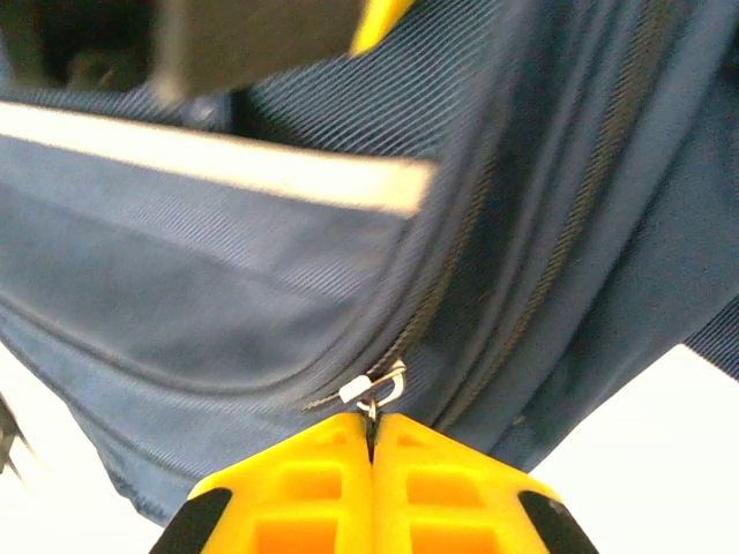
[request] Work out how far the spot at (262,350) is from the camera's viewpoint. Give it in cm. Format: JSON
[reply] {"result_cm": 10.8}
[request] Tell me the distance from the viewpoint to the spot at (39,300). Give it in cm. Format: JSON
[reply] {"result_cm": 13.9}
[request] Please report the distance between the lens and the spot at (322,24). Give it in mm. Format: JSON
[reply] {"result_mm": 77}
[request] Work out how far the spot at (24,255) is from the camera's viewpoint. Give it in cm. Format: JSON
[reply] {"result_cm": 14.1}
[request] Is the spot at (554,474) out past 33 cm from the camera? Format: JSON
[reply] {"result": false}
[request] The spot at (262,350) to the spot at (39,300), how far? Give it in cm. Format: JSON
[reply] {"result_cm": 8.3}
